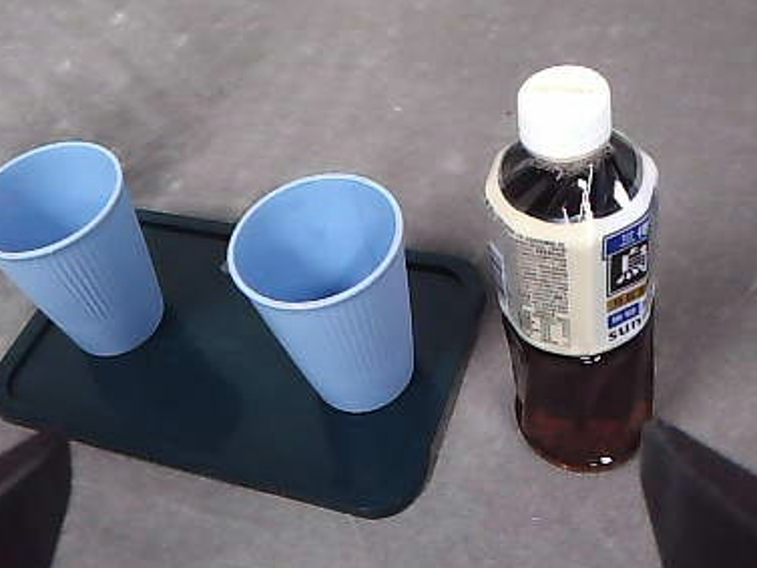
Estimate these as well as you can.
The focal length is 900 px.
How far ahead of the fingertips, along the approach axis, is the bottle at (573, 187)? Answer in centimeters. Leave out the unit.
19
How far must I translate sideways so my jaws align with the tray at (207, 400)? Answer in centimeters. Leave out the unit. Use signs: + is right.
-8
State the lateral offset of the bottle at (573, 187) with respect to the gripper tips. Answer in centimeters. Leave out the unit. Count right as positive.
7
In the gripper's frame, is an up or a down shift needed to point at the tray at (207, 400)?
down
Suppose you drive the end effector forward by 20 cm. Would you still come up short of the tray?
Yes
